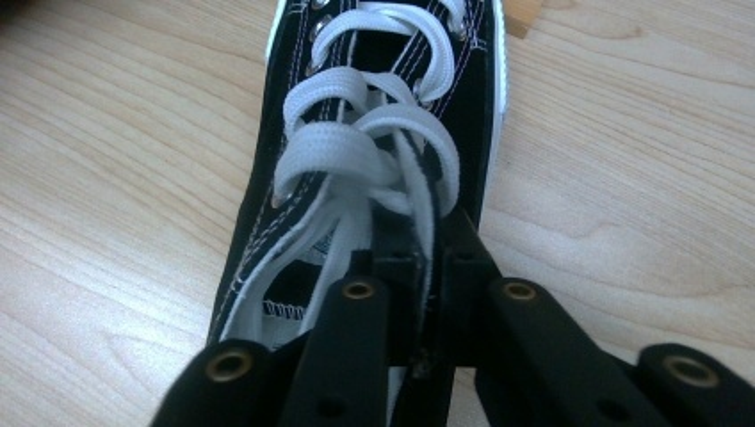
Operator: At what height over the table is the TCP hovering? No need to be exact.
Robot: ~4 centimetres
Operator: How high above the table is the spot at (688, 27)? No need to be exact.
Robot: ~0 centimetres
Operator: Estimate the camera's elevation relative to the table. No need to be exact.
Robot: ~15 centimetres
